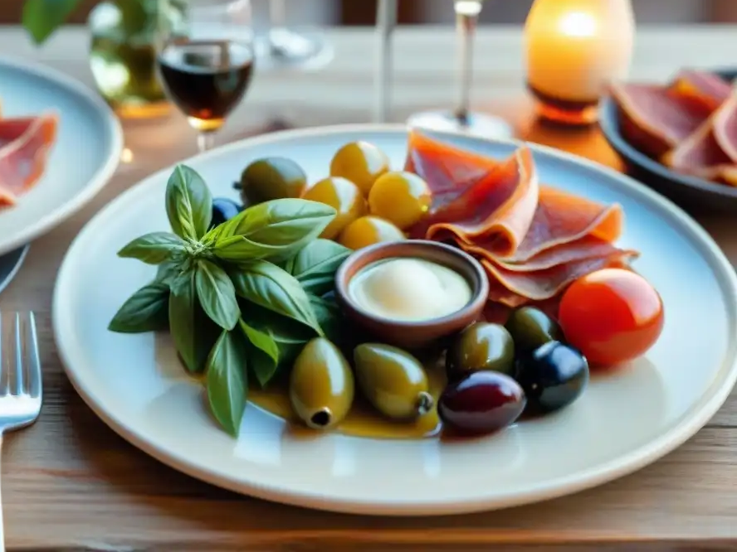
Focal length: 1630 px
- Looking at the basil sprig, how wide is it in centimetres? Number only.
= 8.5
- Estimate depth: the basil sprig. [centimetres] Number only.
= 63.3
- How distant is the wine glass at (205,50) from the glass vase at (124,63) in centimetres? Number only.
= 9.6
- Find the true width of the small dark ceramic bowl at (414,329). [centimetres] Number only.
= 5.9
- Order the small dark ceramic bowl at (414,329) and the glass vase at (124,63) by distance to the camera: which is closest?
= small dark ceramic bowl
